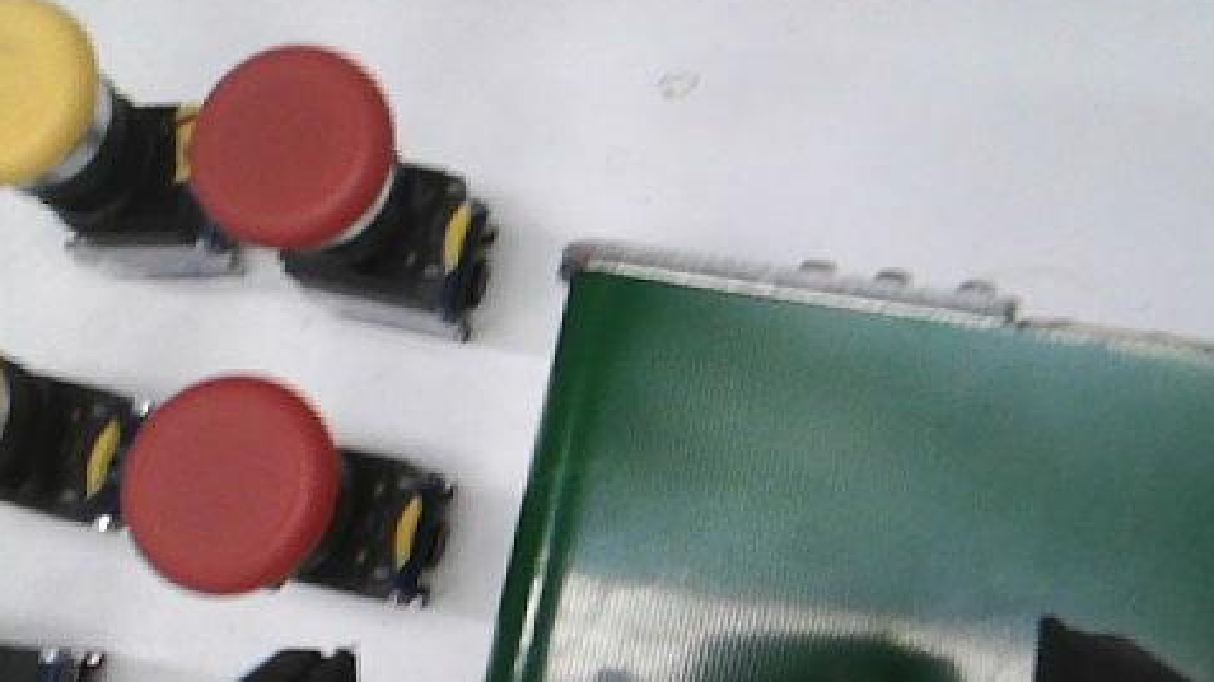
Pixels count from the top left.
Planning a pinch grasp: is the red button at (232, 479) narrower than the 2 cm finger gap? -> no
